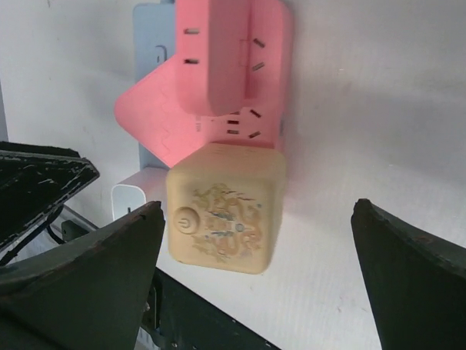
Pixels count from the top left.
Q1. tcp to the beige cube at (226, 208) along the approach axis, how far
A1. 1 cm

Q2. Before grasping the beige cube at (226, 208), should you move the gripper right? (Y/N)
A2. N

